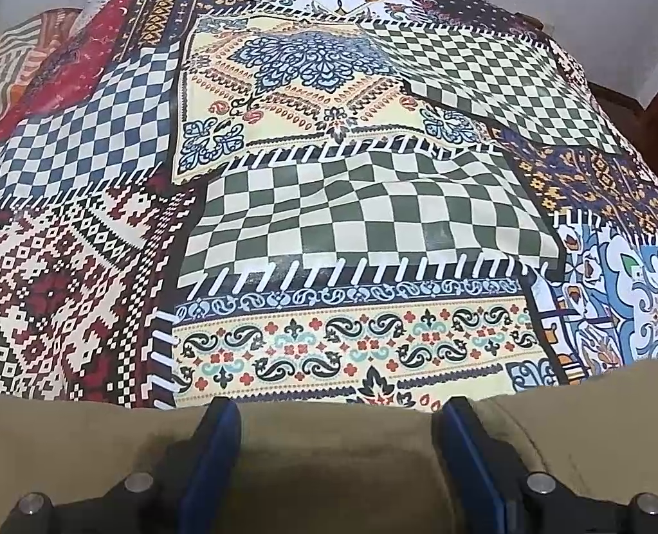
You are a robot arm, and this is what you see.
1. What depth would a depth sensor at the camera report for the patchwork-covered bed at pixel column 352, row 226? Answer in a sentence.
In camera coordinates, the patchwork-covered bed at pixel column 352, row 226 has a depth of 7.2 inches.
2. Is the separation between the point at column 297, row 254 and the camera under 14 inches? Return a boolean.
true
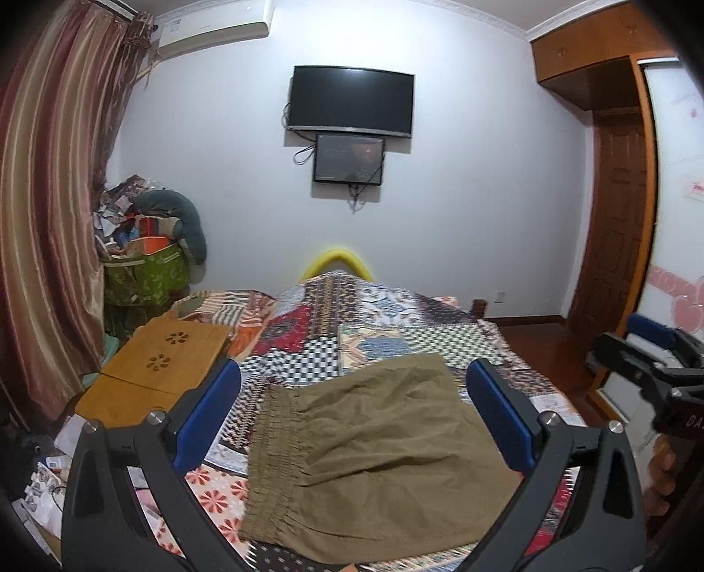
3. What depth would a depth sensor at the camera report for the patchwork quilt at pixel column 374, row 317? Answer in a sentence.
In camera coordinates, the patchwork quilt at pixel column 374, row 317 has a depth of 32.1 inches.
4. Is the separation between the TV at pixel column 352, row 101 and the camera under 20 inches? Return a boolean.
false
